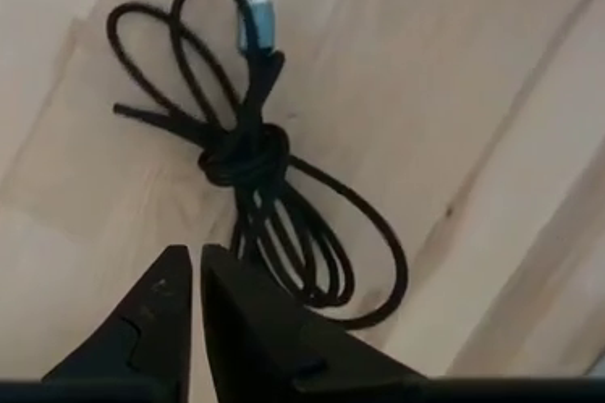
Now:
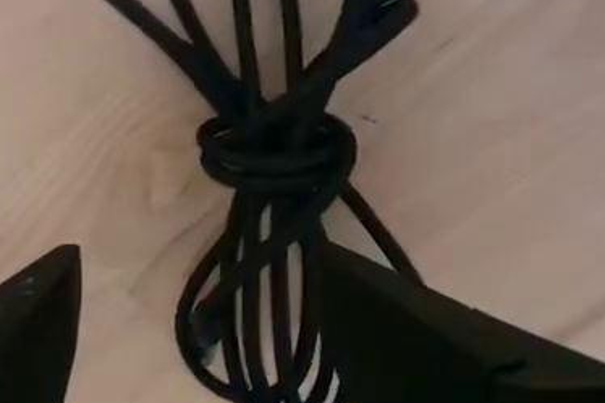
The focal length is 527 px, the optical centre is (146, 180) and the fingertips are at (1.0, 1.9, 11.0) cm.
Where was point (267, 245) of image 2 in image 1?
[263, 208]
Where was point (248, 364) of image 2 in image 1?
[283, 281]
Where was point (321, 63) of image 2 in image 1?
[249, 97]
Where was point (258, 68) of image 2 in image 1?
[214, 113]
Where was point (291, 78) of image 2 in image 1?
[237, 111]
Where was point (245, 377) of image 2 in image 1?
[285, 289]
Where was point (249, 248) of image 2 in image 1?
[254, 214]
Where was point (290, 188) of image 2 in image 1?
[262, 173]
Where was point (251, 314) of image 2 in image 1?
[271, 250]
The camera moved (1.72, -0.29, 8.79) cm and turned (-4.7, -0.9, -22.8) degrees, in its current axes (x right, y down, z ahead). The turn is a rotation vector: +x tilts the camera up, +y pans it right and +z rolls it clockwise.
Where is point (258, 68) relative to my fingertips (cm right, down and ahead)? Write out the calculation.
Match in image 1: (214, 113)
Lens distortion: small
Without the rotation = (214, 113) rotated by (4.7, 0.9, 22.8) degrees = (253, 103)
Parallax in y = 103 − 68 = 35 px
Pixels from centre = 103 − 180 = -77 px
Depth = (focal length × move down − pixels from centre × move ahead) / parallax = (527 × (-0.29) − (-77) × 8.79) / 35 = (-152.83 − (-676.83)) / 35 = 524 / 35 = 15.0 cm
Right of the camera = (x − centre x) × depth / focal length = (258 − 146) × 15.0 / 527 = 3.2 cm
Down from the camera = (y − centre y) × depth / focal length = (68 − 180) × 15.0 / 527 = -3.2 cm
From the fingertips = (right, down, depth) − fingertips = (3.2, -3.2, 15.0) − (1.0, 1.9, 11.0) = (2.2, -5.1, 4.0) cm
Is that point where the fingertips would close? no
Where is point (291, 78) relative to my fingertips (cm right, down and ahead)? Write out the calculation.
Match in image 1: (237, 111)
Lens distortion: small
Without the rotation = (237, 111) rotated by (4.7, 0.9, 22.8) degrees = (275, 110)
Parallax in y = 110 − 78 = 32 px
Pixels from centre = 110 − 180 = -70 px
Depth = (focal length × move down − pixels from centre × move ahead) / parallax = (527 × (-0.29) − (-70) × 8.79) / 32 = (-152.83 − (-615.3)) / 32 = 462.47 / 32 = 14.5 cm
Right of the camera = (x − centre x) × depth / focal length = (291 − 146) × 14.5 / 527 = 4.0 cm
Down from the camera = (y − centre y) × depth / focal length = (78 − 180) × 14.5 / 527 = -2.8 cm
From the fingertips = (right, down, depth) − fingertips = (4.0, -2.8, 14.5) − (1.0, 1.9, 11.0) = (3.0, -4.7, 3.5) cm
Is that point where the fingertips would close? no
